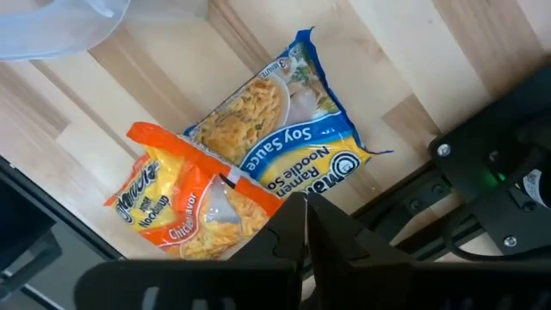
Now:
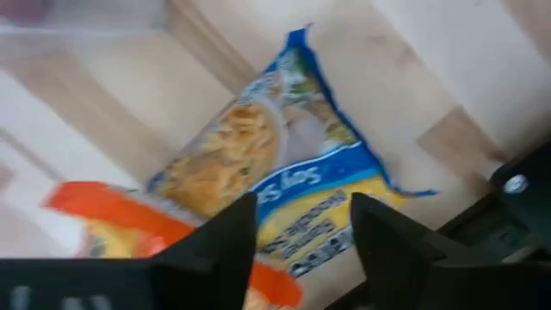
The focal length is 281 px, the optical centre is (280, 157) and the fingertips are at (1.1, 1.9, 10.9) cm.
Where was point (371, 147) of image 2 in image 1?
[347, 115]
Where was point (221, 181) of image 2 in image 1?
[240, 133]
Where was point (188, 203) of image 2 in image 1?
[214, 148]
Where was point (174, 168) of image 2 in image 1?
[206, 122]
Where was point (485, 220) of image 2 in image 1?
[425, 176]
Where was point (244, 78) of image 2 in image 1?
[260, 60]
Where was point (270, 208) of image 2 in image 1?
[274, 155]
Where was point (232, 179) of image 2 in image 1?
[249, 132]
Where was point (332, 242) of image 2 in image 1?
[316, 184]
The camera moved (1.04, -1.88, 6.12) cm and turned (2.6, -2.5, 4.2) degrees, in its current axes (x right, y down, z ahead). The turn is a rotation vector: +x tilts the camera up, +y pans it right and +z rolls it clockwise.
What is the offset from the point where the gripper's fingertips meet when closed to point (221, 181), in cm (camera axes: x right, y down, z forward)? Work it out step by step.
Same point in image 1: (240, 133)
Lens distortion: small
Corrected for the turn = (240, 133) rotated by (-2.6, 2.5, -4.2) degrees = (251, 148)
Disparity in y = 148 − 181 = -33 px
Pixels from centre = 148 − 157 = -9 px
Depth = (focal length × move down − pixels from centre × move ahead) / disparity = (281 × (-1.88) − (-9) × 6.12) / (-33) = (-528.28 − (-55.08)) / (-33) = -473.2 / (-33) = 14.3 cm
Right of the camera = (x − centre x) × depth / focal length = (221 − 280) × 14.3 / 281 = -3.0 cm
Down from the camera = (y − centre y) × depth / focal length = (181 − 157) × 14.3 / 281 = 1.2 cm
Offset = (right, down, depth) − fingertips = (-3.0, 1.2, 14.3) − (1.1, 1.9, 10.9) = (-4.1, -0.7, 3.4) cm
Would the fingertips close on that exact spot? no
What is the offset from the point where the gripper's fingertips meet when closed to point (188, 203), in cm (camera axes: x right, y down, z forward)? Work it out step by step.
Same point in image 1: (214, 148)
Lens distortion: small
Corrected for the turn = (214, 148) rotated by (-2.6, 2.5, -4.2) degrees = (227, 165)
Disparity in x = 227 − 188 = 39 px
Pixels from centre = 227 − 280 = -53 px
Depth = (focal length × move right − pixels from centre × move ahead) / disparity = (281 × 1.04 − (-53) × 6.12) / 39 = (292.24 − (-324.36)) / 39 = 616.6 / 39 = 15.8 cm
Right of the camera = (x − centre x) × depth / focal length = (188 − 280) × 15.8 / 281 = -5.2 cm
Down from the camera = (y − centre y) × depth / focal length = (203 − 157) × 15.8 / 281 = 2.6 cm
Offset = (right, down, depth) − fingertips = (-5.2, 2.6, 15.8) − (1.1, 1.9, 10.9) = (-6.3, 0.7, 4.9) cm
Would the fingertips close on that exact spot? no
